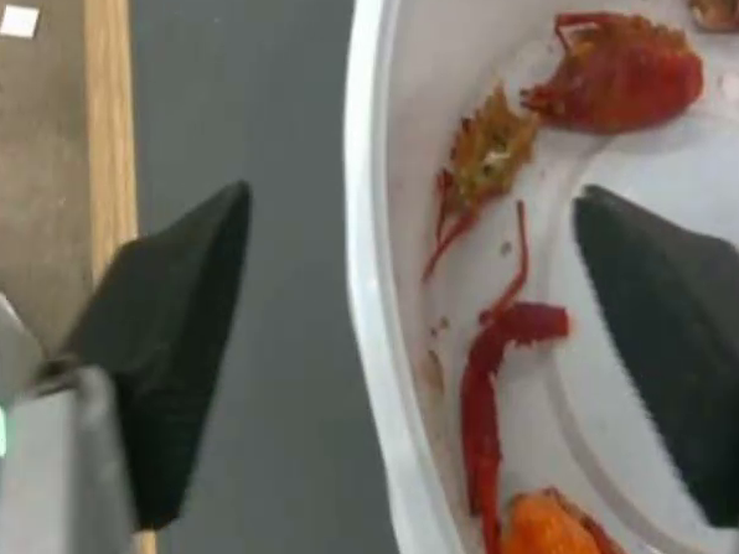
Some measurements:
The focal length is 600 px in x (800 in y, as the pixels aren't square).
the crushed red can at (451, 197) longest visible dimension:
not visible
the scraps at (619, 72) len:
4.6cm
